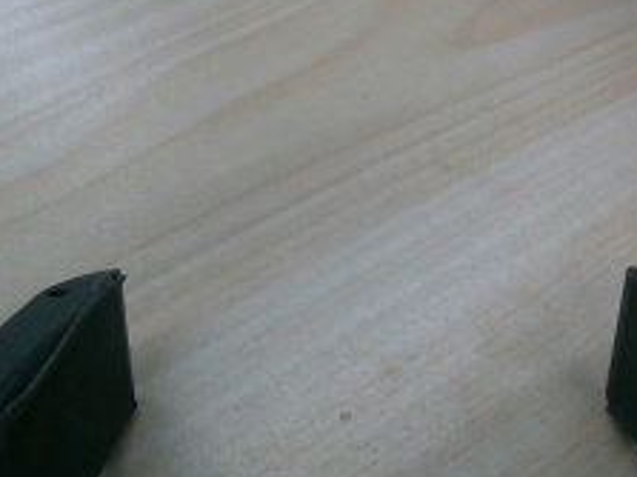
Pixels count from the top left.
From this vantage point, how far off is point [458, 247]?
0.118 m, roughly.
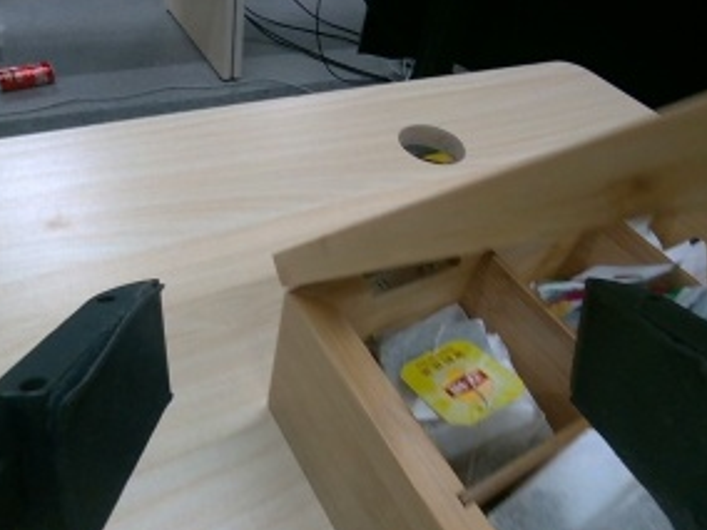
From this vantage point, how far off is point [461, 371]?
0.172 m, roughly.
